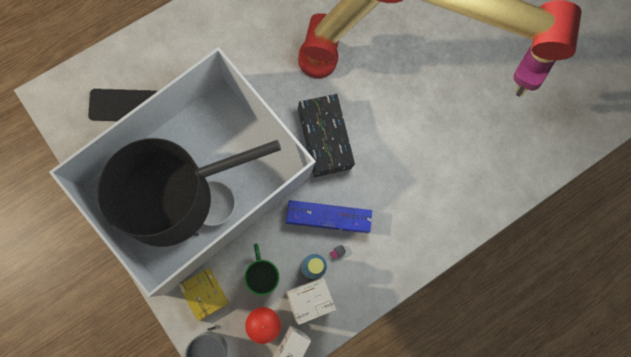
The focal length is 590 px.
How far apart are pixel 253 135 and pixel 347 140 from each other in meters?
0.213

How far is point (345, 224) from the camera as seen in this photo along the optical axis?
49.65 inches

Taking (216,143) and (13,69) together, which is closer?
(216,143)

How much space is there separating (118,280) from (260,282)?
33.39 inches

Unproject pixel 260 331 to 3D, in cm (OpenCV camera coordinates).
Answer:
(-10.9, 30.6, 117.8)

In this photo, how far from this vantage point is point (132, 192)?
4.113ft

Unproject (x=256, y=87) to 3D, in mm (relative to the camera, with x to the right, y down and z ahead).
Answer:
(-134, -207, 1337)

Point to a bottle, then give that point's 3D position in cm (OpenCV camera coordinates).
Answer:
[313,266], at (-0.4, 17.4, 116.0)

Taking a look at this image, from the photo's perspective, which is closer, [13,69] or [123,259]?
[123,259]

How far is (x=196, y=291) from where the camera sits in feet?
4.008

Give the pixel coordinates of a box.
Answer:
(310, 300)

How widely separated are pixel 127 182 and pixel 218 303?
0.322m

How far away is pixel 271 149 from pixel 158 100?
0.253 meters

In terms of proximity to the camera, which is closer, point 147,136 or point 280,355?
point 280,355

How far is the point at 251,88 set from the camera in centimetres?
115.9

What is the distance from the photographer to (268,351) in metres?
1.237

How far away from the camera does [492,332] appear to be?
1986 millimetres

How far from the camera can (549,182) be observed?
1356 millimetres

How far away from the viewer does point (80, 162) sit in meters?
1.152
